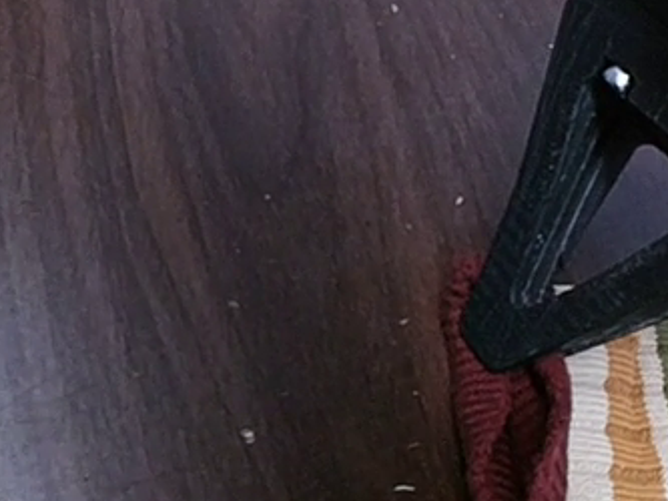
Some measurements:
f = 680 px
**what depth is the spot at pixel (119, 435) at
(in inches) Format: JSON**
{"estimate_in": 4.9}

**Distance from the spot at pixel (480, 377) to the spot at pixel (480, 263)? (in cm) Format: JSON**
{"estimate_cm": 3.2}

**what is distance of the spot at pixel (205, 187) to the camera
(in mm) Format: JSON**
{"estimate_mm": 154}

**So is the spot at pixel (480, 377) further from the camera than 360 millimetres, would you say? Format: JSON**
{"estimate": false}

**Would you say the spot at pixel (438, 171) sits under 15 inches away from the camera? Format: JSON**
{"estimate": true}

